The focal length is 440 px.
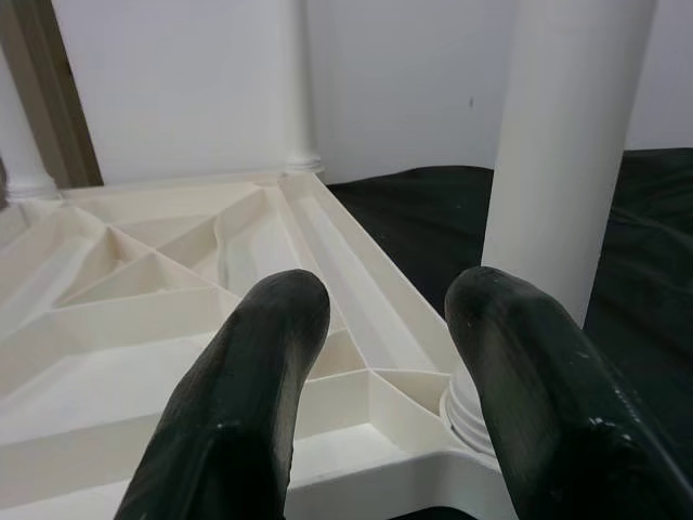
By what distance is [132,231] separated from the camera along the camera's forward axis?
428mm

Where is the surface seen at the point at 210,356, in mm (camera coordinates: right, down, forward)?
(-21, 15, 67)

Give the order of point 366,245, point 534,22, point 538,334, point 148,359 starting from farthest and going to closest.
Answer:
1. point 366,245
2. point 148,359
3. point 534,22
4. point 538,334

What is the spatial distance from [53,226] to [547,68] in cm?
51.4

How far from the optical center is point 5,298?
1.120 ft

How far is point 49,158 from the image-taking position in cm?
55.2

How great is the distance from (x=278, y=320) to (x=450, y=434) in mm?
130

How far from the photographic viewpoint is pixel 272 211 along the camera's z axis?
1.712 ft

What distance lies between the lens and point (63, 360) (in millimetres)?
279

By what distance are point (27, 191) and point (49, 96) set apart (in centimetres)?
12.1

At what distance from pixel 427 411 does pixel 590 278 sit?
8.6cm

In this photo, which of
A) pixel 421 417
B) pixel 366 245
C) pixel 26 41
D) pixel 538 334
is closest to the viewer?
pixel 538 334

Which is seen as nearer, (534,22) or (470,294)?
(470,294)

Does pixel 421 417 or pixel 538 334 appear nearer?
pixel 538 334

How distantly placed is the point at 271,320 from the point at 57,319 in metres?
0.270

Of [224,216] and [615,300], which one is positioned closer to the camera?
[615,300]

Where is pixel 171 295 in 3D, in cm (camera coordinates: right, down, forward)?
(-12.1, 2.5, 29.5)

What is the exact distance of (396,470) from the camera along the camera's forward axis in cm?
17.7

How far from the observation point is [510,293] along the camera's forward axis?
0.080m

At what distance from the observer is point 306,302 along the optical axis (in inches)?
3.53

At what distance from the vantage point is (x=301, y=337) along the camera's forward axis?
0.277 ft

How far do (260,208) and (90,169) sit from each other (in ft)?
0.893

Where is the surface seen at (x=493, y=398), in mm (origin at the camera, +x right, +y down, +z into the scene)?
(26, 25, 80)
